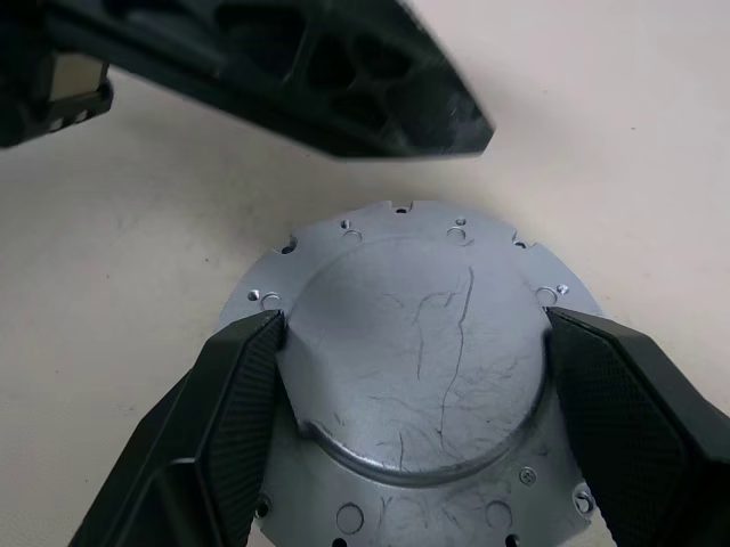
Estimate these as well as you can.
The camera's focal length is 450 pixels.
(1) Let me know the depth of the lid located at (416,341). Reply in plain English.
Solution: The lid located at (416,341) sits 9.3 centimetres from the camera.
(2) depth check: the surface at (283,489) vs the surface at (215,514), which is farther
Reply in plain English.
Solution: Between the surface at (215,514) and the surface at (283,489), the one that lies farther from the camera is the surface at (283,489).
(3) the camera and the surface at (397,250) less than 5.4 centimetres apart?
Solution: Nope
